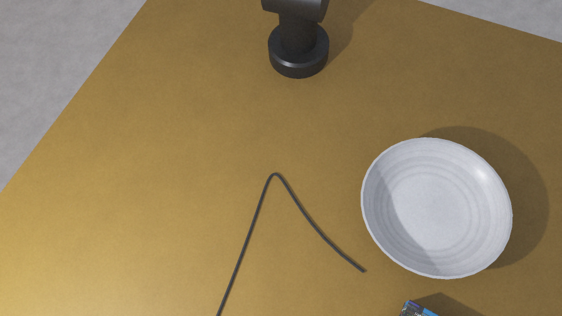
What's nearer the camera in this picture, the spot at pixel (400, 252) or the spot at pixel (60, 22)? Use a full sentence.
Weighing the spot at pixel (400, 252) against the spot at pixel (60, 22) for camera distance, the nearer is the spot at pixel (400, 252).
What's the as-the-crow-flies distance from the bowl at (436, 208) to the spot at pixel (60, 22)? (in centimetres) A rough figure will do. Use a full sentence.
Measured point to point, the bowl at (436, 208) and the spot at pixel (60, 22) are 187 cm apart.
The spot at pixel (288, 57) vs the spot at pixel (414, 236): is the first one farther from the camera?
yep
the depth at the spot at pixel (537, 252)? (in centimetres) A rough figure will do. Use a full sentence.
The spot at pixel (537, 252) has a depth from the camera of 52 cm.
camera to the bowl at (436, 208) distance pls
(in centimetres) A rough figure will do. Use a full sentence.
The bowl at (436, 208) appears at a camera distance of 55 cm.
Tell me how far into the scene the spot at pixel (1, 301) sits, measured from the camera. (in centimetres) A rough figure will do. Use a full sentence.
The spot at pixel (1, 301) has a depth from the camera of 53 cm.
